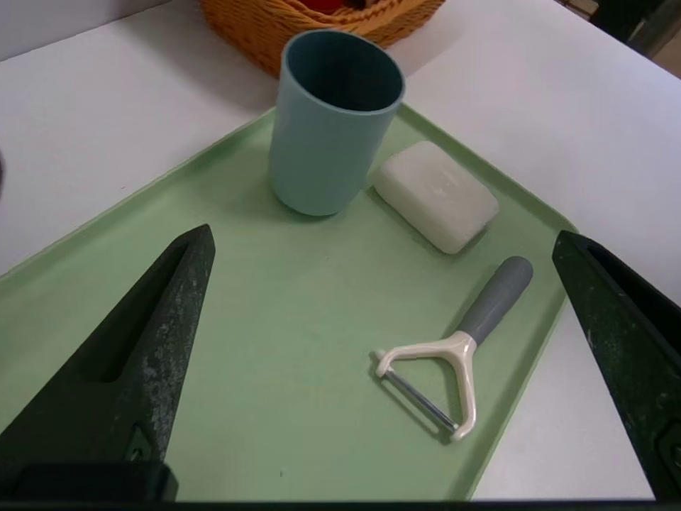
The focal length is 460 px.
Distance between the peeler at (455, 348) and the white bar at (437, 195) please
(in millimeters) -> I'd say 113 mm.
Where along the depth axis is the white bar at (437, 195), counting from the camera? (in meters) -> I'd estimate 0.332 m.
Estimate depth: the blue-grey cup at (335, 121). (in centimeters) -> The camera is 24.5 cm from the blue-grey cup at (335, 121).
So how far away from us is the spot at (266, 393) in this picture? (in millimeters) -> The depth is 256 mm.
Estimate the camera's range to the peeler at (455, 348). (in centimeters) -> About 28.2 cm.
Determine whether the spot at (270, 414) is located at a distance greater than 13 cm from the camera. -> yes
